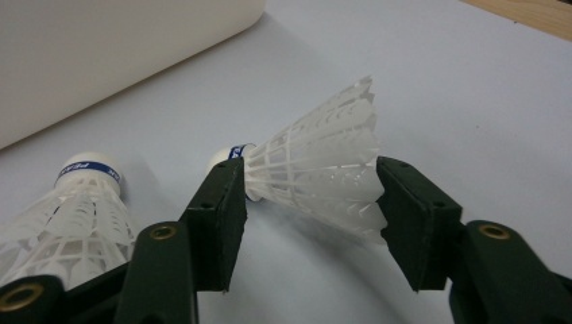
The white plastic shuttlecock at (317, 168) is how far from the camera? Give it in inches. Answer: 3.6 inches
Can you see whether the point at (153, 161) or the point at (239, 208) is farther from the camera? Answer: The point at (153, 161)
Which is nearest the camera out of the point at (216, 83) and the point at (370, 290)? Answer: The point at (370, 290)
Estimate depth: the point at (352, 186). Give it in inches. Answer: 3.5 inches
How far away does the point at (45, 168) sit from the point where this was shot? Give it in inches. Answer: 6.5 inches
Does the point at (405, 219) sit beyond the 5.8 inches mark from the camera? True or false? Answer: False
Checking: how far is the white plastic shuttlecock at (317, 168) from the point at (153, 161)? Give it in inches. Answer: 4.3 inches
